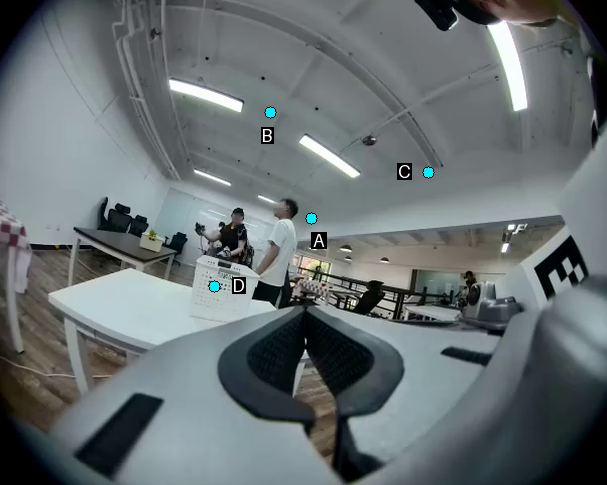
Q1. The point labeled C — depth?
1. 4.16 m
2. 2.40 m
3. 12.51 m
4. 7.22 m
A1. 2.

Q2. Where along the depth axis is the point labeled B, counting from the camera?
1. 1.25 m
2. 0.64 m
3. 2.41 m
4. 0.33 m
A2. 3.

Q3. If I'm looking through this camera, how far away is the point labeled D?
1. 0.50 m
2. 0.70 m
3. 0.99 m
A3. 1.

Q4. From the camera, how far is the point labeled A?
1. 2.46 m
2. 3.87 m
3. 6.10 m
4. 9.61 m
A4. 3.

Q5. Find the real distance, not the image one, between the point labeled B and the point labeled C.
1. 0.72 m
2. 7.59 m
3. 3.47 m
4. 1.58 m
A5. 3.

